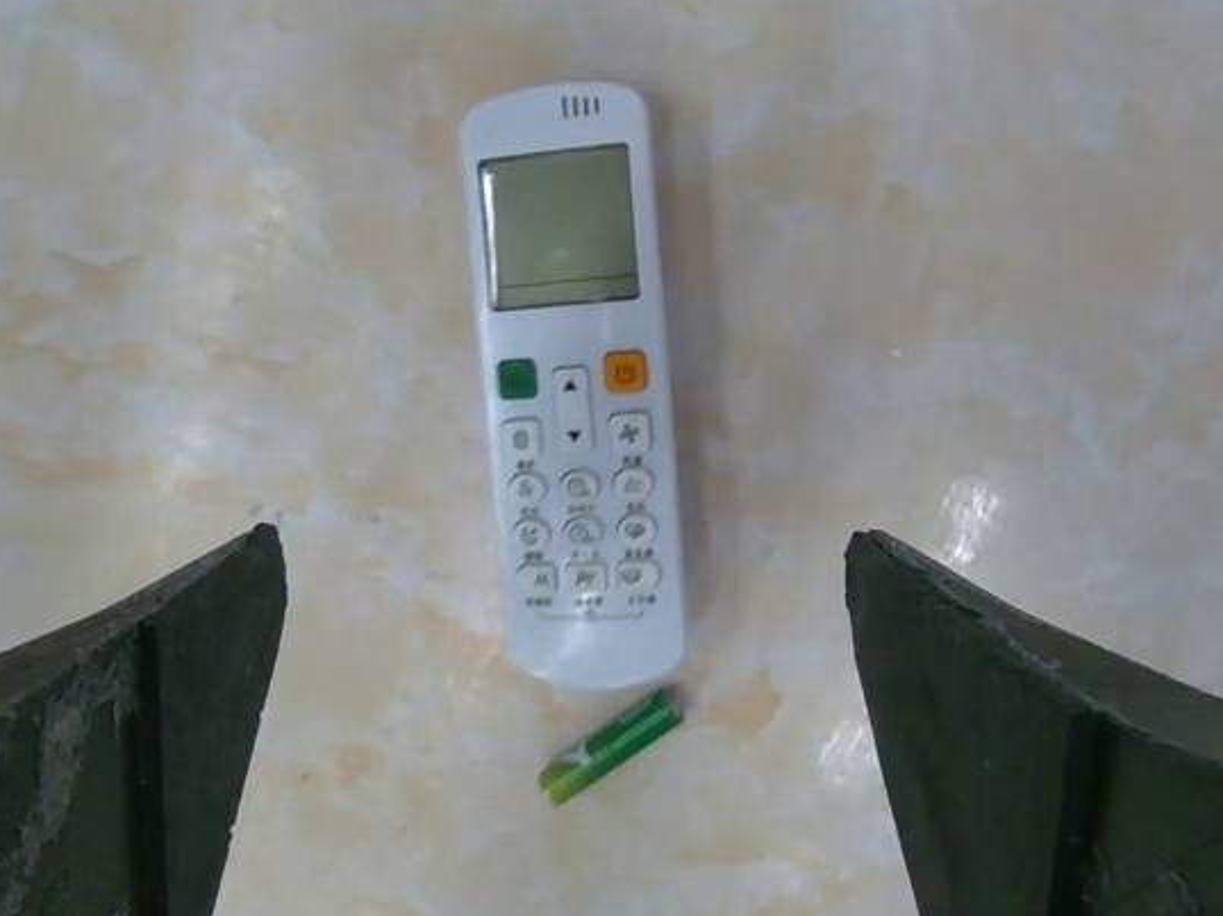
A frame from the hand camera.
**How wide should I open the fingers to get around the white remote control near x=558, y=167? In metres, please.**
Roughly 0.044 metres

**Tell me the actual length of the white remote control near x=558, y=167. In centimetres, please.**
Roughly 14.5 centimetres

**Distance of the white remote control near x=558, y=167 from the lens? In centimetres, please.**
Roughly 23.0 centimetres

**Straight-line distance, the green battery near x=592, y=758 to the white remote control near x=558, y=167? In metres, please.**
Roughly 0.151 metres

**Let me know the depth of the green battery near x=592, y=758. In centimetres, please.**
Roughly 25.9 centimetres

